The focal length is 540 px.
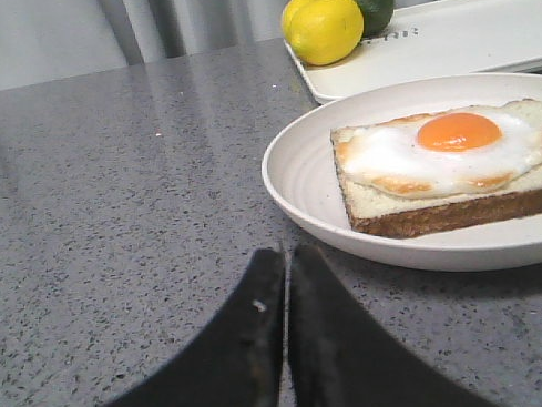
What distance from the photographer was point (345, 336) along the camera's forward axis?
80mm

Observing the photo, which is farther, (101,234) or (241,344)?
(101,234)

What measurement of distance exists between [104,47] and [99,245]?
0.441 m

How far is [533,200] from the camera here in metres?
0.243

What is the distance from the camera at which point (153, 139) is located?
1.448 feet

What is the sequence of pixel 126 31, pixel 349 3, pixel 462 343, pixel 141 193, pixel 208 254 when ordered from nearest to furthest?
pixel 462 343, pixel 208 254, pixel 141 193, pixel 349 3, pixel 126 31

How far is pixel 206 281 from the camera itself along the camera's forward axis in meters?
0.260

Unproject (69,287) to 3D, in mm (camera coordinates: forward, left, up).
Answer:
(278, 100, -41)

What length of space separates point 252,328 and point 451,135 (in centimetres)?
22.2

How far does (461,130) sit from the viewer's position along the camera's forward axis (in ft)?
0.917

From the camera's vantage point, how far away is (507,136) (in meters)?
0.275

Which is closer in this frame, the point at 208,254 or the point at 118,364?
the point at 118,364

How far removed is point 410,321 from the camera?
21.3 centimetres

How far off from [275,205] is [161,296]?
85 millimetres

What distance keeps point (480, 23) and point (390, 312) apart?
17.24 inches

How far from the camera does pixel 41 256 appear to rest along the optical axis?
1.020 ft

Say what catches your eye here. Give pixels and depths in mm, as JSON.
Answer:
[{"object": "sandwich", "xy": [471, 164], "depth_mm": 258}]

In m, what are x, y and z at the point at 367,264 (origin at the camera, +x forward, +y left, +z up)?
(0.247, -0.044, -0.027)
